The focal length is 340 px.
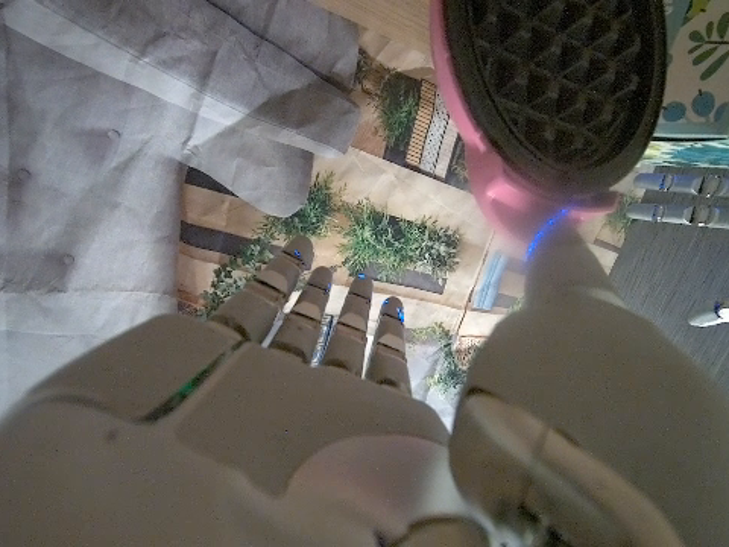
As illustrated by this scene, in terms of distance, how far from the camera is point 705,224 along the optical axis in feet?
1.01

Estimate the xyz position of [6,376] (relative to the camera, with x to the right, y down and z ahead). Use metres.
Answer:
(-0.473, 0.126, 0.447)

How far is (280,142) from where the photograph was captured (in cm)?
49.4

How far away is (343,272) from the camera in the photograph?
0.58 metres

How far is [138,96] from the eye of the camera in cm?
41.8

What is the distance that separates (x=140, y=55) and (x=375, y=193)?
339 millimetres

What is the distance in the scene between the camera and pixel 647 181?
0.34 meters

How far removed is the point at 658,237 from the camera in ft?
5.54

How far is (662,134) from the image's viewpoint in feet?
0.67

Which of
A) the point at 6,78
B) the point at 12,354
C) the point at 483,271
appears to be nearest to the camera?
the point at 6,78

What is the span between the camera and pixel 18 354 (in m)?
0.45

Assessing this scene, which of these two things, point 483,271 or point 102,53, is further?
point 483,271

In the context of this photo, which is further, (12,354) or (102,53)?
(12,354)

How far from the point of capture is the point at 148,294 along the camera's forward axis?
1.664 feet

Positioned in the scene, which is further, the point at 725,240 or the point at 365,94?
the point at 725,240

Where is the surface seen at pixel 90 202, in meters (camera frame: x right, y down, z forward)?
(-0.347, -0.082, 0.434)

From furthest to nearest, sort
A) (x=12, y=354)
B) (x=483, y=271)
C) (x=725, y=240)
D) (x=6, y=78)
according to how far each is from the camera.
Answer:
(x=725, y=240) → (x=483, y=271) → (x=12, y=354) → (x=6, y=78)

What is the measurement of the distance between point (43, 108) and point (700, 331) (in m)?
2.24

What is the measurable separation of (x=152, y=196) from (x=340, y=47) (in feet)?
1.06

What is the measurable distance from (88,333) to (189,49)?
0.38m

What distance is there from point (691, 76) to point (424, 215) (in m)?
0.42

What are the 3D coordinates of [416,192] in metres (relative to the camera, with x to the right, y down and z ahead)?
(0.091, -0.130, 0.590)

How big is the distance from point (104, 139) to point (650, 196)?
0.62 meters
